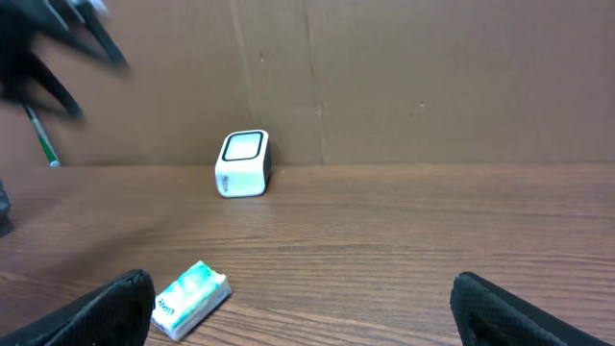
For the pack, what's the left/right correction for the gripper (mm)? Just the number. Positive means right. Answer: -117
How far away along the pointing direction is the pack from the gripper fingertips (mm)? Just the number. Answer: 162
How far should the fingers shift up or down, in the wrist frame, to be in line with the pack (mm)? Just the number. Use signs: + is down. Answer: 178
